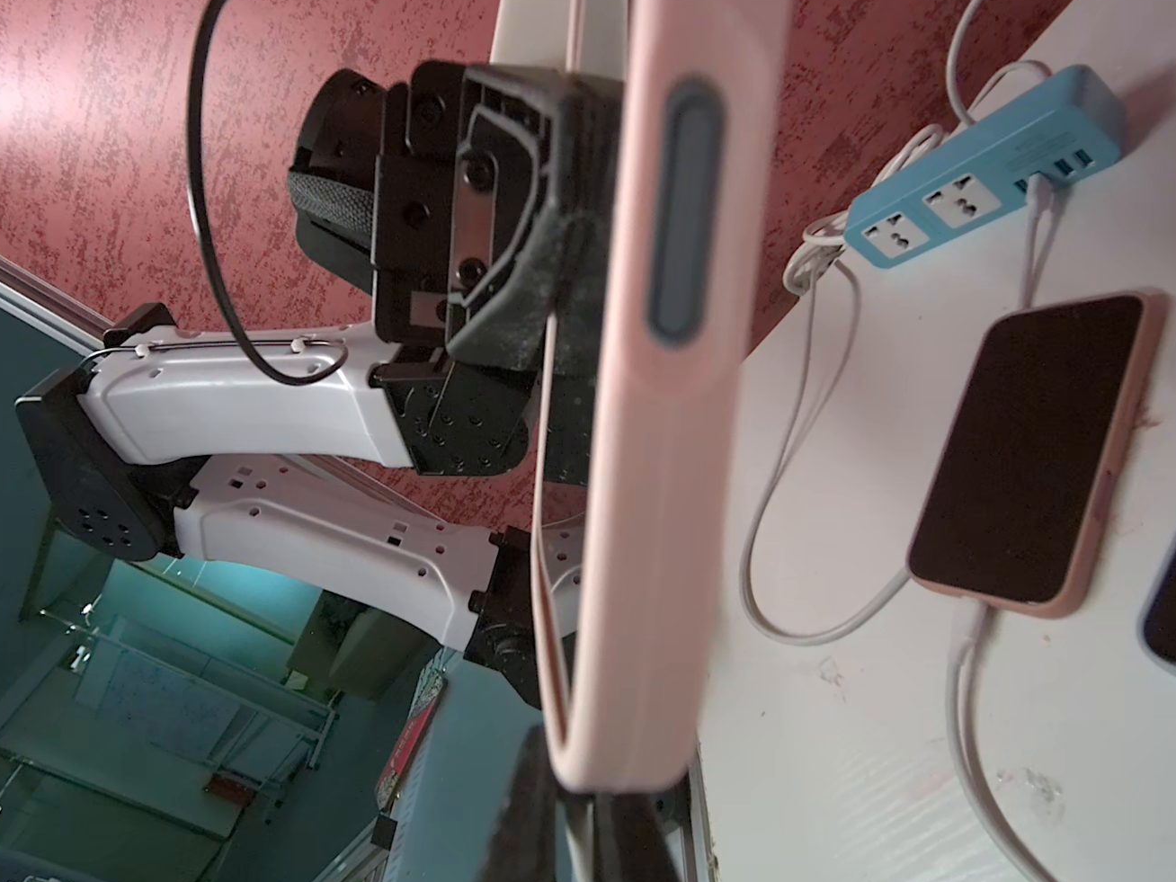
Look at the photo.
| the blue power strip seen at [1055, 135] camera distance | 34 cm |
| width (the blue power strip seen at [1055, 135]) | 6 cm |
